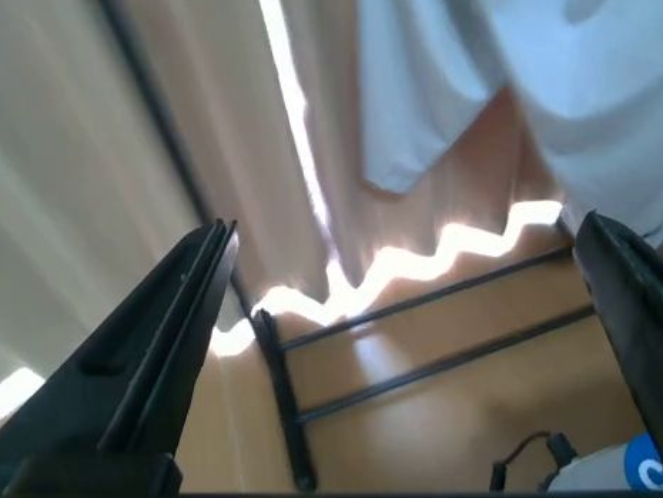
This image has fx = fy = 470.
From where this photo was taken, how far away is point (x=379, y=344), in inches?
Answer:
Approx. 39.7 in.
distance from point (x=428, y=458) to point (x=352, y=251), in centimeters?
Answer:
Approx. 43.2 cm.
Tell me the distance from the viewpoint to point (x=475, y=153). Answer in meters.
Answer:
Approx. 0.928 m.
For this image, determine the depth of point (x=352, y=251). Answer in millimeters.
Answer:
Approx. 1000 mm.
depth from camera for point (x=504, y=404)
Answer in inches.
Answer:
Approx. 34.4 in.
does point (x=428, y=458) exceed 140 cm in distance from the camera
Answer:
No.
